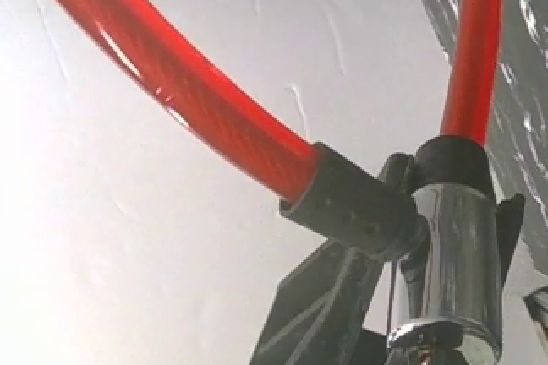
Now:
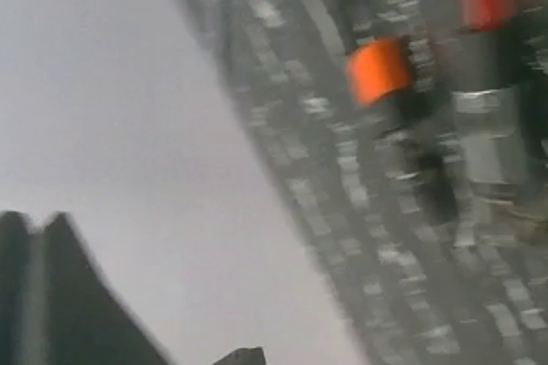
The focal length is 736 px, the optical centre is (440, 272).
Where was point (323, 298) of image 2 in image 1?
hidden
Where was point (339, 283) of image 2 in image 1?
hidden
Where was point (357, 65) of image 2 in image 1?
out of view
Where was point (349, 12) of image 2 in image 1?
out of view
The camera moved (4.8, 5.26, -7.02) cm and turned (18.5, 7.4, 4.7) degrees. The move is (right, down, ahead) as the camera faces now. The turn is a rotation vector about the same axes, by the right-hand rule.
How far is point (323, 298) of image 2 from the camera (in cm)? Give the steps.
Match in image 1: hidden, so can't triangulate
Depth ≈ 80.9 cm
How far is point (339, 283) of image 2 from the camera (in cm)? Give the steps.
Match in image 1: hidden, so can't triangulate
Depth ≈ 70.6 cm
